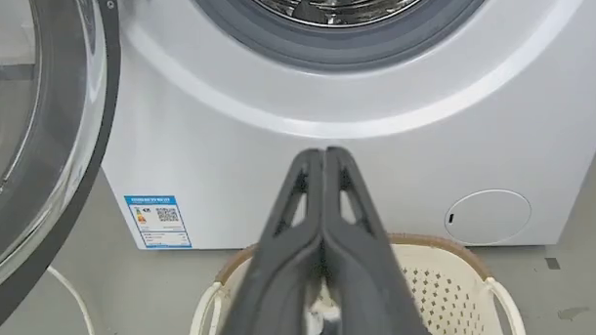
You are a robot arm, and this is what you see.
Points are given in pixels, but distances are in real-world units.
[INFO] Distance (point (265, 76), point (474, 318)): 35.0 cm.
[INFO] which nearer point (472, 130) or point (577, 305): Point (472, 130).
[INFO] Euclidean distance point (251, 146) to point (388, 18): 21.9 cm.
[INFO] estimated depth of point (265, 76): 53.0 cm.
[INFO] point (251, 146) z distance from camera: 57.5 cm.
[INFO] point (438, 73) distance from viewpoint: 50.8 cm.
